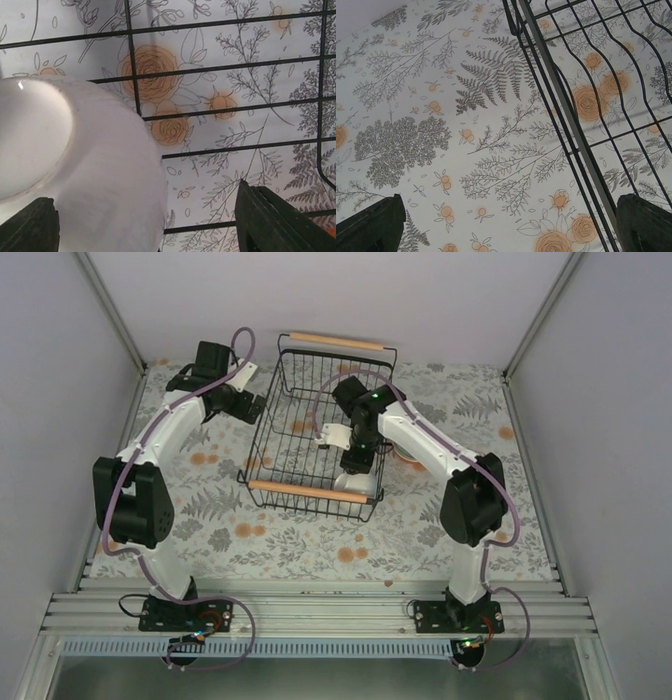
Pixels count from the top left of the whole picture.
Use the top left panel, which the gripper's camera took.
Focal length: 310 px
In camera terms, does the TCP go up or down to point at the upturned white ceramic bowl located at (13, 158)? Direction: up.
Along the approach direction, how far is the upturned white ceramic bowl located at (13, 158) past the fingertips? Estimated 11 mm.
Compared with the jaws, is the upturned white ceramic bowl located at (13, 158) on the left or the right? Going by the photo, left.
